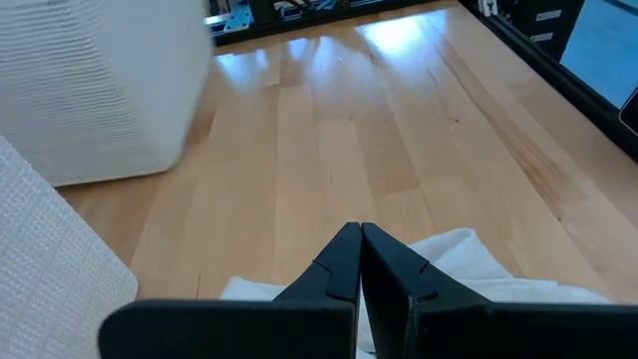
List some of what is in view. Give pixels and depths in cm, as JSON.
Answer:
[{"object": "counter", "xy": [329, 130], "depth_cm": 39.9}]

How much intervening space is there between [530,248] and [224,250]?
0.262 meters

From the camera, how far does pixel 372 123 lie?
0.394 metres

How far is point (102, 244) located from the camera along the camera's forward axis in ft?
0.799

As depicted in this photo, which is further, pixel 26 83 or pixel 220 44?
pixel 220 44

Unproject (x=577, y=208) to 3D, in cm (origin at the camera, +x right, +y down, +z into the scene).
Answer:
(21.8, 2.2, 27.2)

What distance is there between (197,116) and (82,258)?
0.288 metres

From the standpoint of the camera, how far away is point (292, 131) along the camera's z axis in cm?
40.9

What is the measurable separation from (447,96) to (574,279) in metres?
0.252

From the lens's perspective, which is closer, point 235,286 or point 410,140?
point 235,286

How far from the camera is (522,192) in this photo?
0.957 feet

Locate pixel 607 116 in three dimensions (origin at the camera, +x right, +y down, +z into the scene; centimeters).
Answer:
(29.3, -6.9, 32.7)

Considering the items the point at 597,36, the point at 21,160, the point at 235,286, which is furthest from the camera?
the point at 597,36

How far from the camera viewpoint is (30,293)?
0.602 feet

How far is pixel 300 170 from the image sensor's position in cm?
36.0

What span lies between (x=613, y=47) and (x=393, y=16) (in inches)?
90.06

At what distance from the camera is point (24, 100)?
0.954 feet

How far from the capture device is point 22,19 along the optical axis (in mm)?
243
